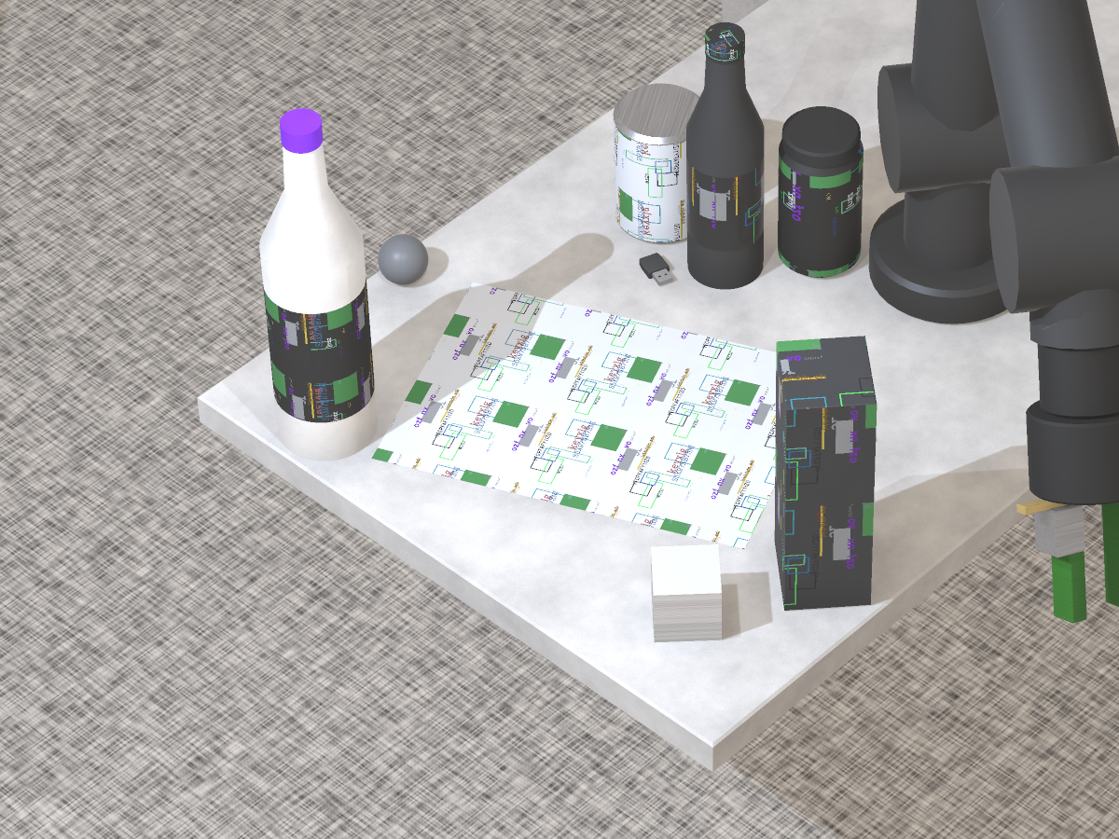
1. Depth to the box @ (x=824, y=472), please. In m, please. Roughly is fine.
It's about 3.1 meters away.
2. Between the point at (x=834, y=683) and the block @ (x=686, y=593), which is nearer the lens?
The block @ (x=686, y=593) is closest.
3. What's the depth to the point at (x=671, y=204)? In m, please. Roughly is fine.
About 3.5 meters from the camera.
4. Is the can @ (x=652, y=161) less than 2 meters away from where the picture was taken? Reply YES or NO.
NO
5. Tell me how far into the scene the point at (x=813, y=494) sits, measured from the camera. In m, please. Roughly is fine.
Somewhere near 3.1 meters.
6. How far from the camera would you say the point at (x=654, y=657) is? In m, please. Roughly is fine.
Depth: 3.2 meters.
